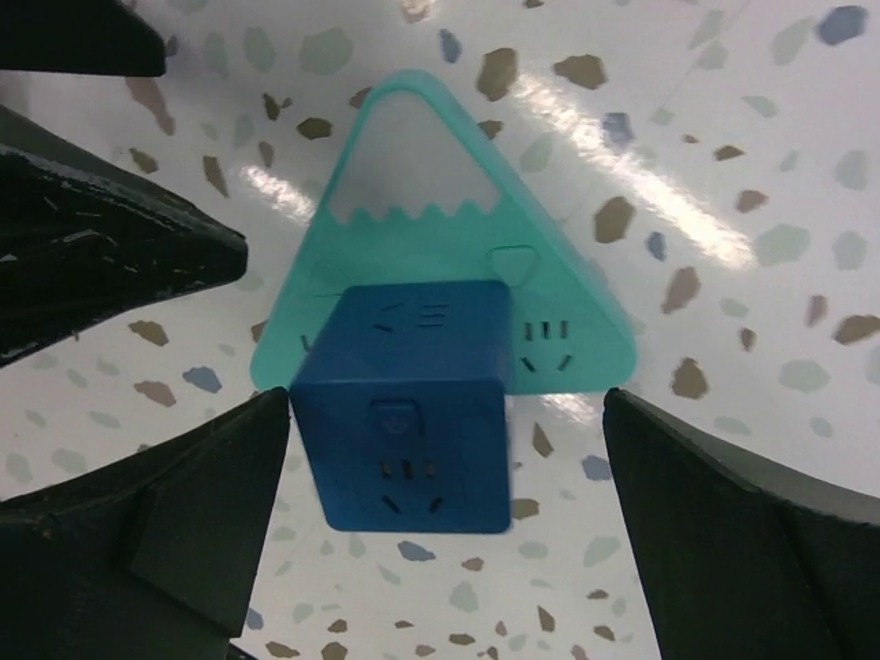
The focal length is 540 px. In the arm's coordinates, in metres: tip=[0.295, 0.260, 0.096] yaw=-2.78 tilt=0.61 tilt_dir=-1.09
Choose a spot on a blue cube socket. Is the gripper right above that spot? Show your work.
Blue cube socket: pixel (402, 384)
Spot straight below the gripper: (445, 403)
Offset right in the image ≈ -0.010 m
Offset up in the image ≈ 0.009 m
Image right, in the arm's axes = (cos(yaw), sin(yaw)) = (cos(-2.78), sin(-2.78)) = (-0.935, -0.354)
Image up, in the arm's axes = (-sin(yaw), cos(yaw)) = (0.354, -0.935)
Move = offset right × image right + offset up × image up = -0.010 × (-0.935, -0.354) + 0.009 × (0.354, -0.935) = (0.013, -0.005) m
Goal = tip + move = (0.295, 0.260) + (0.013, -0.005) = (0.308, 0.255) m
Length of the move = √(0.013² + (-0.005)²) = 0.014 m
Lined up (within 0.02 m)? 0.014 < 0.02, so yes
